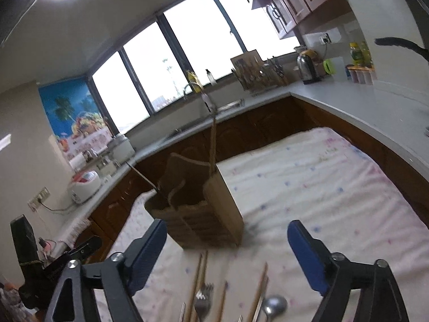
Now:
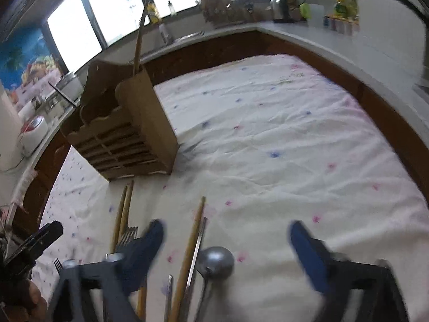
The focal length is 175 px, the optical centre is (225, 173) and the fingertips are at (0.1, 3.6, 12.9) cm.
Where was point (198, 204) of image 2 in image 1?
[262, 269]
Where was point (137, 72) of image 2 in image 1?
[213, 172]
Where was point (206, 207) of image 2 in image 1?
[268, 271]
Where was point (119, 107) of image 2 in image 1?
[205, 201]
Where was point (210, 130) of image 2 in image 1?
[268, 211]
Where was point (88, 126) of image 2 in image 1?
[176, 211]
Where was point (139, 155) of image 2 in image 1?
[215, 233]
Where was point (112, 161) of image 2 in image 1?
[191, 235]
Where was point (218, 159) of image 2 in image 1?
[276, 236]
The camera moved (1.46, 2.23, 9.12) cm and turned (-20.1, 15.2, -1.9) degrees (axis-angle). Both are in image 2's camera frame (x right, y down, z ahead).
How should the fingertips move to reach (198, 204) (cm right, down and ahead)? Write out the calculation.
Match in image 1: (262, 269)
Lens distortion: too large to triangulate
Estimated depth ≈ 19.5 cm
Right of the camera ≈ -3.1 cm
Down from the camera ≈ 3.6 cm
From the fingertips = (right, down, depth) - fingertips = (-3.1, 3.6, 19.5) - (0.1, 3.6, 12.9) = (-3.2, 0.0, 6.6) cm
If I closed now, would that point be between the fingertips? no
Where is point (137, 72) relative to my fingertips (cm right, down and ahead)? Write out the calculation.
Match in image 1: (213, 172)
Lens distortion: too large to triangulate
Estimated depth ≈ 16.7 cm
Right of the camera ≈ -10.6 cm
Down from the camera ≈ -12.2 cm
From the fingertips = (right, down, depth) - fingertips = (-10.6, -12.2, 16.7) - (0.1, 3.6, 12.9) = (-10.7, -15.8, 3.8) cm
If I closed now, would that point be between the fingertips? no
